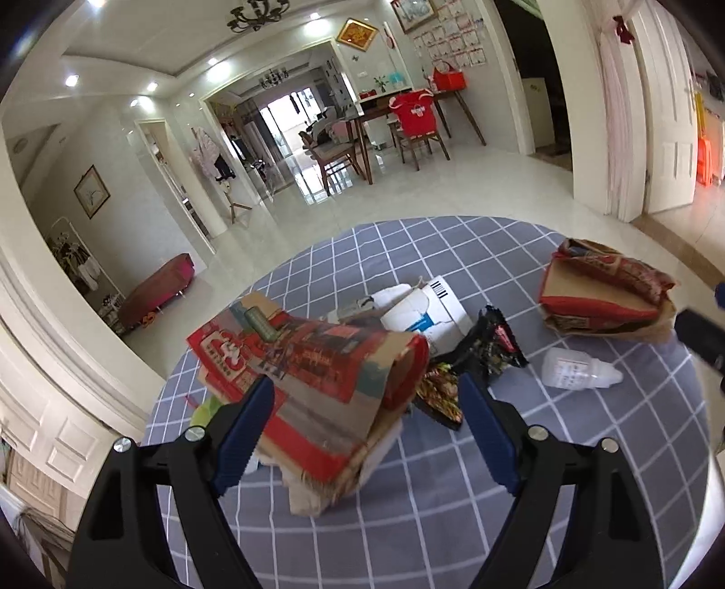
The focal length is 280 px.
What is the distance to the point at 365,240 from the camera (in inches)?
14.42

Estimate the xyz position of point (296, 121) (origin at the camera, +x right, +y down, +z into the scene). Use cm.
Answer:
(-122.6, -321.4, 413.3)

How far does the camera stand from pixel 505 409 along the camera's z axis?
0.08m

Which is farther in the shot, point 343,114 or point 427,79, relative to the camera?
point 343,114

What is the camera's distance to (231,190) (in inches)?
141.09

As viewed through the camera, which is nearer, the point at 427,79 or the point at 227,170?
the point at 427,79

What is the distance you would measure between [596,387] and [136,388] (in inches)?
73.97

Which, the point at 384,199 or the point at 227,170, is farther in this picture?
the point at 227,170

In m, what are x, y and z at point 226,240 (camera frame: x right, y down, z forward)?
(-1.747, -0.780, 3.179)

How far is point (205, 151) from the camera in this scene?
9.805ft

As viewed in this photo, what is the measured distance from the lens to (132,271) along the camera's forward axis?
2.35 meters

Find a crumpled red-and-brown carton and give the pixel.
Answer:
(326,385)

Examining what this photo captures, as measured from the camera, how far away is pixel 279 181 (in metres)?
4.12

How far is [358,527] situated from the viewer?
4.96 inches

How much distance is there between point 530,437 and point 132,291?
3677mm

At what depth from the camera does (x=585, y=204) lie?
1245 mm

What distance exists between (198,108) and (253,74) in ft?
3.07

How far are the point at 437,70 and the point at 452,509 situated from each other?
128.77 inches
